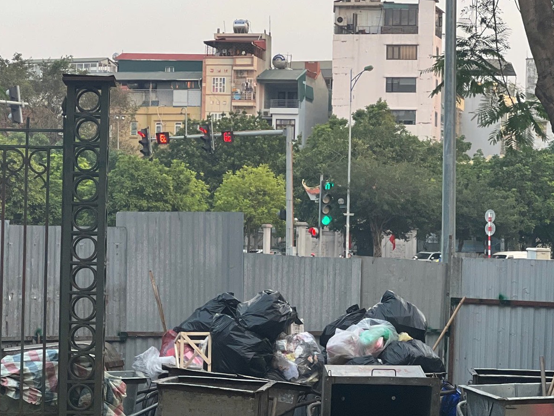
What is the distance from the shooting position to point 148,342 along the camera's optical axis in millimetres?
11668

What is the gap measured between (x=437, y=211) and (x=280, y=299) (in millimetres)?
46366

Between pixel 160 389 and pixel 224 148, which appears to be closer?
pixel 160 389

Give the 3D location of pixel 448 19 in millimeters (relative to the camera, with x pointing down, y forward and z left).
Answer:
(-2539, 13129, -2309)

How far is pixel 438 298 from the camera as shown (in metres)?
12.2

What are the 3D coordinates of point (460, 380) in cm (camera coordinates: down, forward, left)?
(212, 1184, -226)

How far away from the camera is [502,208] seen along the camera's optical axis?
54765 mm

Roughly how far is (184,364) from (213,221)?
229 cm

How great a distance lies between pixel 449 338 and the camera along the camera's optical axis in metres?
12.0

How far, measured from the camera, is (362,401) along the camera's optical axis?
25.8ft

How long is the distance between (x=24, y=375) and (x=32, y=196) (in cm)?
3096

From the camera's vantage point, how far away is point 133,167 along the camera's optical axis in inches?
2246

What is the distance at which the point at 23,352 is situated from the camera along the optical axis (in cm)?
688

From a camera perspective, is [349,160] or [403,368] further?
[349,160]

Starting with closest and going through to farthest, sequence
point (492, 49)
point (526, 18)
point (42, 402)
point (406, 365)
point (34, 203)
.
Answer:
point (42, 402) → point (406, 365) → point (526, 18) → point (492, 49) → point (34, 203)

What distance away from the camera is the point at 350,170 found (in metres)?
57.4

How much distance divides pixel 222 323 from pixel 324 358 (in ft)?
3.57

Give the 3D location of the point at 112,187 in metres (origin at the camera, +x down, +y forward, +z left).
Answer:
(-1.19, 57.03, 9.78)

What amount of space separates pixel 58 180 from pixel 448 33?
36965 mm

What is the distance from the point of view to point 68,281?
6883 mm

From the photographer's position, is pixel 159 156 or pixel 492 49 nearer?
pixel 492 49

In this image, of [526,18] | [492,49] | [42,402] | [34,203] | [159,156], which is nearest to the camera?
[42,402]

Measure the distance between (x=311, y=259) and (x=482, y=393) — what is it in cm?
471
